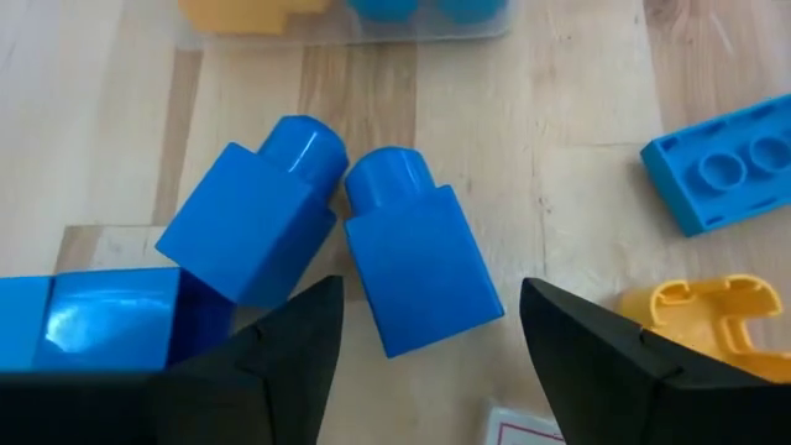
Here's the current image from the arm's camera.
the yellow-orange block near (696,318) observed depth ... 111 millimetres.
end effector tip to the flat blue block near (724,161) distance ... 101 millimetres.
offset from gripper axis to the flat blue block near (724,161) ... Right by 92 millimetres; up by 30 millimetres.
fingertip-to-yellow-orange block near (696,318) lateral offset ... Right by 73 millimetres.
